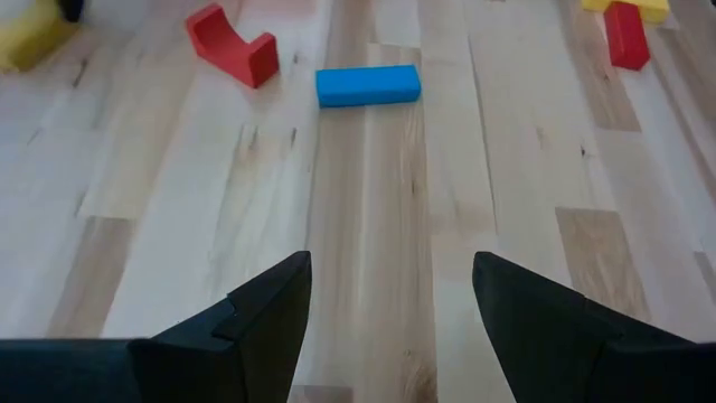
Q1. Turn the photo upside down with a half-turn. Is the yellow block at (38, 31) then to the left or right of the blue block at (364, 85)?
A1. Right.

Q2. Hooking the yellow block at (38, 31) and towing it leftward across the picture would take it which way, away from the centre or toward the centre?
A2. Away from the centre.

